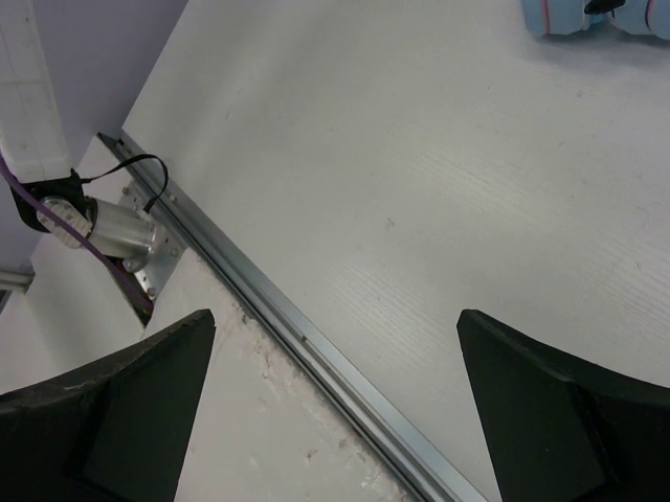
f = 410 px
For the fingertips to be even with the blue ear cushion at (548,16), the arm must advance 8 inches.
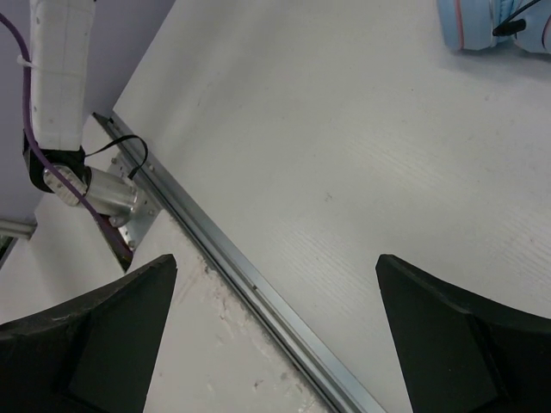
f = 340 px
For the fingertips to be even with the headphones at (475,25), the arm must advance 8 inches.
